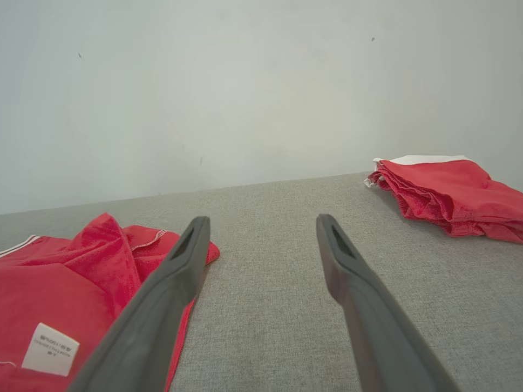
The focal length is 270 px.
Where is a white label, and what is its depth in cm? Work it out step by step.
Pixel: (53, 347)
Opposite edges: (29, 344), (72, 360)
Size in the image = sqrt((72 - 29)^2 + (360 - 344)^2) = 46 px
Real size ≈ 2.6 cm
Depth = focal length * real size / size in the image = 270 * 2.6 / 46 = 15.3 cm
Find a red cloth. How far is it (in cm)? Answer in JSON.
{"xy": [58, 282], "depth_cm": 19.0}
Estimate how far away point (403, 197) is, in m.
0.291
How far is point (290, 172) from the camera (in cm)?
61.9
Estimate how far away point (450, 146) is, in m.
0.592
